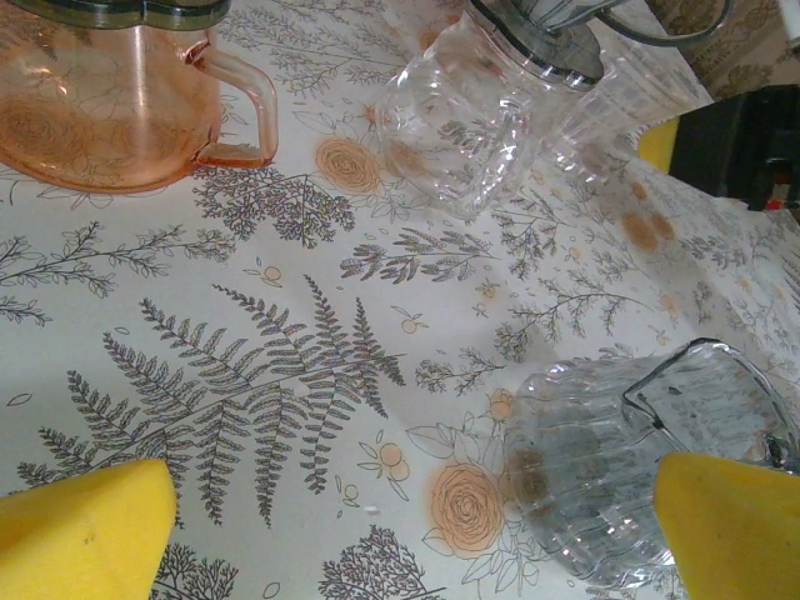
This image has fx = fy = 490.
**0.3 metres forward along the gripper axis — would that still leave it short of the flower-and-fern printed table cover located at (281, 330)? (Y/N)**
N.

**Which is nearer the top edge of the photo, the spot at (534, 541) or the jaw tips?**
The jaw tips.

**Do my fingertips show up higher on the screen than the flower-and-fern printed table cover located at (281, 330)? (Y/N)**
N.

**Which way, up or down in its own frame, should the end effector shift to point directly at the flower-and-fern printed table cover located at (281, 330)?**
Down.

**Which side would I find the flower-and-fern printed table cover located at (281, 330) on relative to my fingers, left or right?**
Left.

